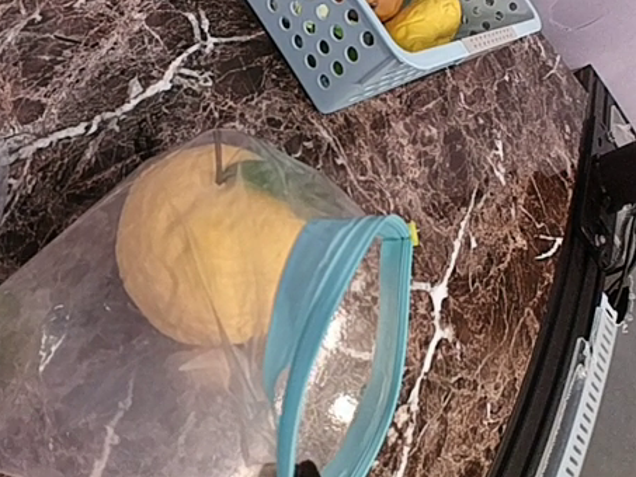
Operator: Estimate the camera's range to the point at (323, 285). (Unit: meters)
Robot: Looks like 0.088 meters.
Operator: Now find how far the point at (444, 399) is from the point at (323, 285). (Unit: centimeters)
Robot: They're about 24.4 centimeters apart.
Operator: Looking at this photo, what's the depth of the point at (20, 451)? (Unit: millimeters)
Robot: The point at (20, 451) sits about 158 millimeters away.
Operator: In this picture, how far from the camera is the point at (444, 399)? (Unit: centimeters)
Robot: About 29.7 centimeters.
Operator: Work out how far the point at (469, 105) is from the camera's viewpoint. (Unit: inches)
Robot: The depth is 15.3 inches.
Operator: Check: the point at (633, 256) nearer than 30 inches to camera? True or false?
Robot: true
